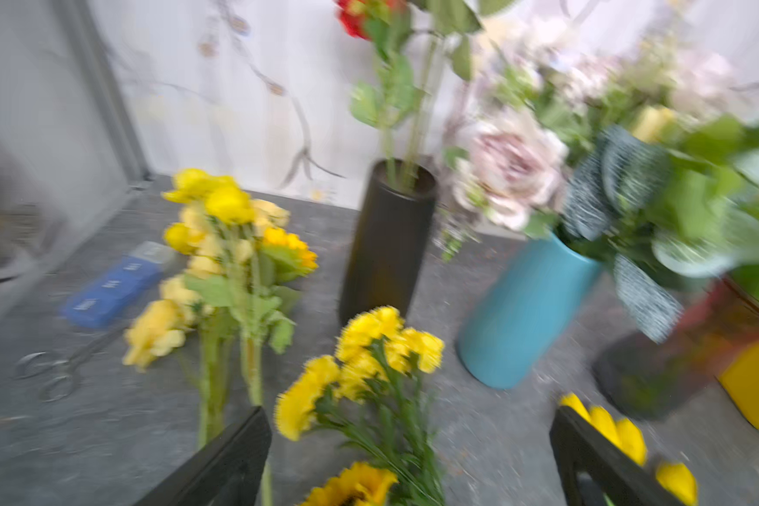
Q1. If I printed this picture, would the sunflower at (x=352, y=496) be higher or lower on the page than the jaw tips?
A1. Lower.

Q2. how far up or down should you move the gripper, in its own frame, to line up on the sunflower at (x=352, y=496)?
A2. 19.2 cm down.

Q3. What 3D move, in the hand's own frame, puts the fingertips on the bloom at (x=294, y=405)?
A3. 9.9 cm left, 13.6 cm down, 11.1 cm forward.

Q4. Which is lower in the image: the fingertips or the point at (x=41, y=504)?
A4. The point at (x=41, y=504).

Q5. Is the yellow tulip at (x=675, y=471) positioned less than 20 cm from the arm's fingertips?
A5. No.

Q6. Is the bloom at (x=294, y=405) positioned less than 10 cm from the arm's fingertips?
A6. No.

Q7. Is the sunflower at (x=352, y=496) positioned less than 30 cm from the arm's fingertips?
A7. Yes.

